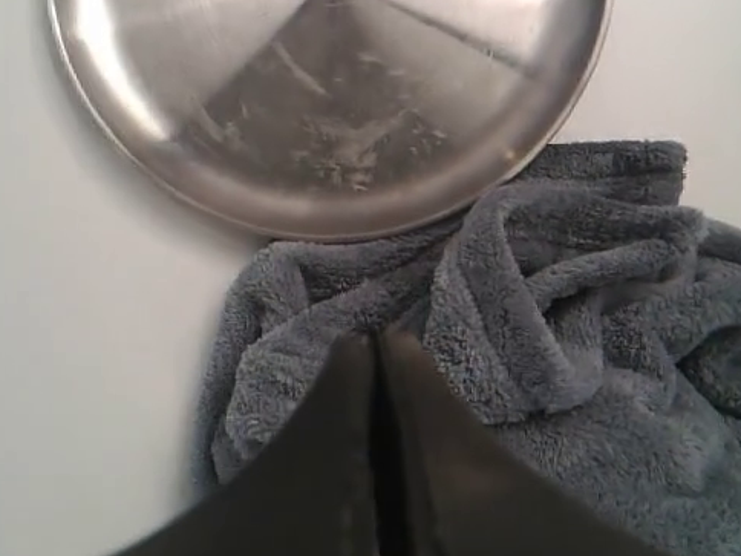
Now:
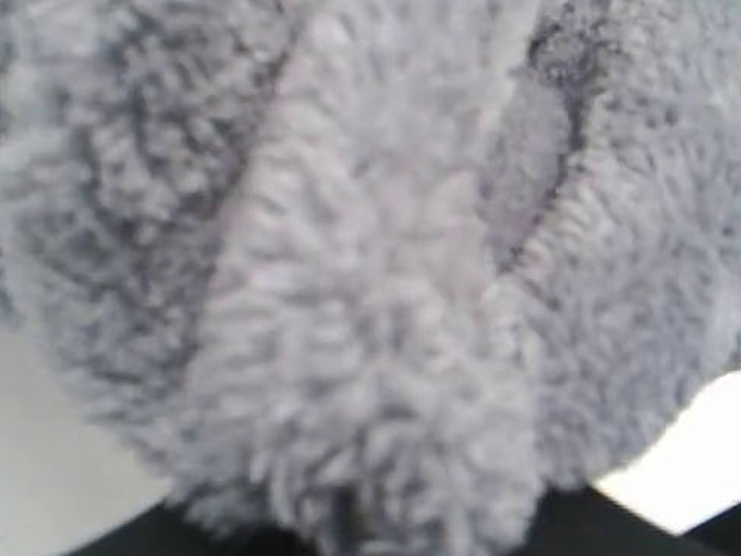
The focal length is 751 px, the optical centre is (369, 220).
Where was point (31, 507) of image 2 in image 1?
out of view
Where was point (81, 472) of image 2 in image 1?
out of view
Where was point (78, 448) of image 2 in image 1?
out of view
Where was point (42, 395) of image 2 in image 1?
out of view
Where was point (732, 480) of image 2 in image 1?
out of view
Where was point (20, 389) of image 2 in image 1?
out of view
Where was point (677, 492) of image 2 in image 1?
out of view
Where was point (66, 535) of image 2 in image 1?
out of view
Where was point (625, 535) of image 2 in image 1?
on the gripper
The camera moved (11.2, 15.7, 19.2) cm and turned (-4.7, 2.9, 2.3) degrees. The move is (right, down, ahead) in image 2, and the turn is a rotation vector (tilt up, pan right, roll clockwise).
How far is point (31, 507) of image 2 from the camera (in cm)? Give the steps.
Match in image 1: out of view, so can't triangulate
Depth by eye ≈ 18.1 cm
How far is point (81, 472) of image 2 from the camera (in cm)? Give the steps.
Match in image 1: out of view, so can't triangulate
Depth by eye ≈ 18.1 cm
